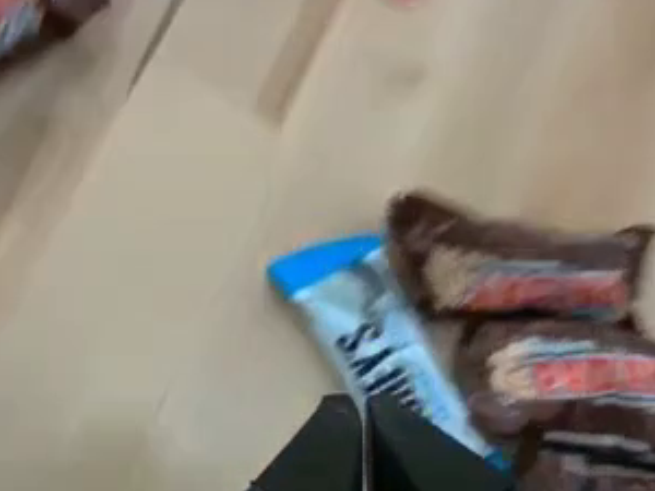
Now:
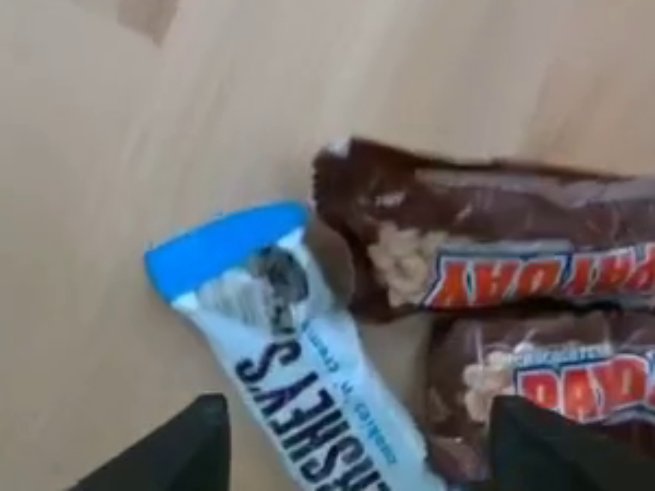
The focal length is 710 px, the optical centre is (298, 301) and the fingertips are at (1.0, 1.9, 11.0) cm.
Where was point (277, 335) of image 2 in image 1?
[367, 318]
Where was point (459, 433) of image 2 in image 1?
[489, 400]
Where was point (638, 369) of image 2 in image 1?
[610, 364]
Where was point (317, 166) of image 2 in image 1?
[387, 212]
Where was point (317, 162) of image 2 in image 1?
[387, 209]
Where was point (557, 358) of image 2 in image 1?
[557, 349]
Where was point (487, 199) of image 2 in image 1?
[502, 234]
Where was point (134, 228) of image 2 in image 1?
[260, 248]
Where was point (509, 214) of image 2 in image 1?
[518, 244]
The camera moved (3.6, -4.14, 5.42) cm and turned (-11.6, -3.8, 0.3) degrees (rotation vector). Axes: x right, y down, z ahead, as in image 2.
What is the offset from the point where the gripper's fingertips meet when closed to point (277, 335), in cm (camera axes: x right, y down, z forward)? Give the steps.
In image 1: (367, 318)
Lens distortion: small
With the camera's turn undone = (367, 318) rotated by (11.6, 3.8, -0.3) degrees = (416, 172)
Parallax in y = 172 − 335 = -163 px
Pixels from centre = 172 − 301 = -129 px
Depth = (focal length × move down − pixels from centre × move ahead) / parallax = (710 × (-4.14) − (-129) × 5.42) / (-163) = (-2939.4 − (-699.18)) / (-163) = -2240.22 / (-163) = 13.7 cm
Right of the camera = (x − centre x) × depth / focal length = (277 − 298) × 13.7 / 710 = -0.4 cm
Down from the camera = (y − centre y) × depth / focal length = (335 − 301) × 13.7 / 710 = 0.7 cm
From the fingertips = (right, down, depth) − fingertips = (-0.4, 0.7, 13.7) − (1.0, 1.9, 11.0) = (-1.4, -1.2, 2.7) cm
Between the fingers? no
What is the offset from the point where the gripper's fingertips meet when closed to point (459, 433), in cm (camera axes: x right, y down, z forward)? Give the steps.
In image 1: (489, 400)
Lens distortion: small
With the camera's turn undone = (489, 400) rotated by (11.6, 3.8, -0.3) degrees = (539, 255)
Parallax in y = 255 − 433 = -178 px
Pixels from centre = 255 − 301 = -46 px
Depth = (focal length × move down − pixels from centre × move ahead) / parallax = (710 × (-4.14) − (-46) × 5.42) / (-178) = (-2939.4 − (-249.32)) / (-178) = -2690.08 / (-178) = 15.1 cm
Right of the camera = (x − centre x) × depth / focal length = (459 − 298) × 15.1 / 710 = 3.4 cm
Down from the camera = (y − centre y) × depth / focal length = (433 − 301) × 15.1 / 710 = 2.8 cm
From the fingertips = (right, down, depth) − fingertips = (3.4, 2.8, 15.1) − (1.0, 1.9, 11.0) = (2.4, 0.9, 4.1) cm
Between the fingers? no
